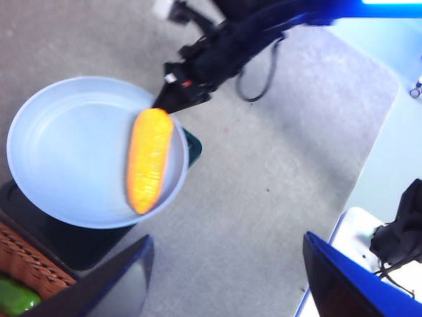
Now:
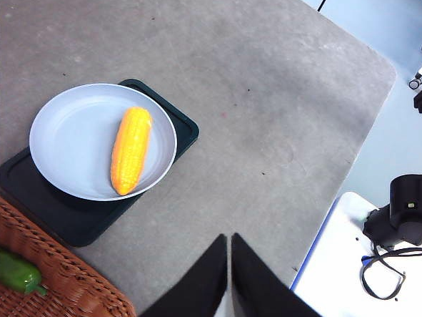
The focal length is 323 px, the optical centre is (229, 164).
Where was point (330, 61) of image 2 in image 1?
[333, 73]
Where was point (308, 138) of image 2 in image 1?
[312, 152]
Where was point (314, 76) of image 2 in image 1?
[317, 90]
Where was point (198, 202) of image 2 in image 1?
[202, 221]
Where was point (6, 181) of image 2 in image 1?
[7, 203]
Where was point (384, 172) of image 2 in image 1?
[387, 181]
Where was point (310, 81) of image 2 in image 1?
[313, 95]
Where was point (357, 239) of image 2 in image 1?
[364, 256]
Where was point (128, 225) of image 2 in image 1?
hidden
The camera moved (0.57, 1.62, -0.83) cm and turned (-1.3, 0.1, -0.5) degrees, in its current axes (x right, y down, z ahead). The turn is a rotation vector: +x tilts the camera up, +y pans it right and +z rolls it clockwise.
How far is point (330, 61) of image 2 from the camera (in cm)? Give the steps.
Same point in image 1: (333, 73)
Lens distortion: small
With the camera's turn undone = (333, 73) rotated by (1.3, -0.1, 0.5) degrees = (334, 66)
Disparity in y = 66 - 61 = 5 px, too small to triangulate
Estimated depth ≈ 78.3 cm
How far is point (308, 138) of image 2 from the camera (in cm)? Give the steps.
Same point in image 1: (312, 152)
Lens distortion: small
With the camera's turn undone = (312, 152) rotated by (1.3, -0.1, 0.5) degrees = (312, 145)
Disparity in y = 145 - 138 = 7 px, too small to triangulate
Estimated depth ≈ 64.0 cm
